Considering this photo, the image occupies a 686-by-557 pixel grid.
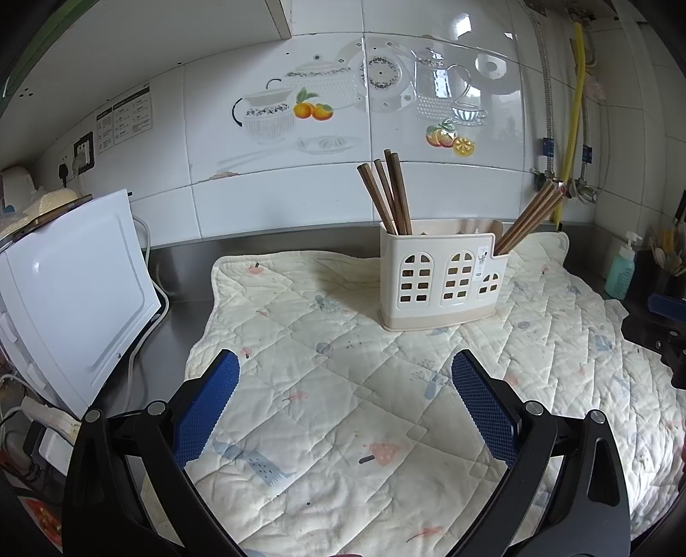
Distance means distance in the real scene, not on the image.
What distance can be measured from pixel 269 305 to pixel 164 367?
8.33 inches

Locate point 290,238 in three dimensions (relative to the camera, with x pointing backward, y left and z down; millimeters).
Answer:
(-447, 97, -67)

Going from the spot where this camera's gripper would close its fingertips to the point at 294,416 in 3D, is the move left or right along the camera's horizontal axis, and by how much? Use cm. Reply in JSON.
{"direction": "left", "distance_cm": 5.4}

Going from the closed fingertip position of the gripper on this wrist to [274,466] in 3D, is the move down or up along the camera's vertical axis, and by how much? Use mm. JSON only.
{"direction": "down", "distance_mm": 141}

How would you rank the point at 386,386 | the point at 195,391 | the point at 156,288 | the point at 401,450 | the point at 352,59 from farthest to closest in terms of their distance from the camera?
the point at 156,288 → the point at 352,59 → the point at 386,386 → the point at 401,450 → the point at 195,391

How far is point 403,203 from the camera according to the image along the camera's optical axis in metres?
0.276

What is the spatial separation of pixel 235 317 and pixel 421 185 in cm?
40.1

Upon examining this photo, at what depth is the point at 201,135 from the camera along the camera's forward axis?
371 millimetres

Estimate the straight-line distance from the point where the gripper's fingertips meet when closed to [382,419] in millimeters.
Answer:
159

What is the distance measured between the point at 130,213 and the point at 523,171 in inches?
30.26

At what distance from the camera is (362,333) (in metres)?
0.365

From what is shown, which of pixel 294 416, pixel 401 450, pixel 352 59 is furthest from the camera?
pixel 352 59

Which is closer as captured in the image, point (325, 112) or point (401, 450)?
point (401, 450)

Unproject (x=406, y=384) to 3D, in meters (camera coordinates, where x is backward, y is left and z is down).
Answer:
(-0.279, -0.069, 0.122)

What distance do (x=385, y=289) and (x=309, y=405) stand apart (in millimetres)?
179

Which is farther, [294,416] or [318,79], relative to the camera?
[318,79]

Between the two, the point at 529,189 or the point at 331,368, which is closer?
the point at 331,368

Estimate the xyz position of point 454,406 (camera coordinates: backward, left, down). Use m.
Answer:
(-0.243, -0.117, 0.140)

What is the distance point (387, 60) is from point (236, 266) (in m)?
0.456

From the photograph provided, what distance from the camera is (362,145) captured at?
41.0 cm

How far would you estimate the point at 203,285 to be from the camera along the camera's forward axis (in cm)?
47.8

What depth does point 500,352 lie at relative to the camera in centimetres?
30.4

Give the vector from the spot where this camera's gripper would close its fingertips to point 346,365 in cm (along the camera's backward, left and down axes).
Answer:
(-18.3, 0.0, 7.4)

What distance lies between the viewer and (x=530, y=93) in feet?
1.159

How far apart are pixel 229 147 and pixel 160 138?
156mm

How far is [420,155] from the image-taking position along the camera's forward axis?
422 mm

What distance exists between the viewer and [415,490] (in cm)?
16.6
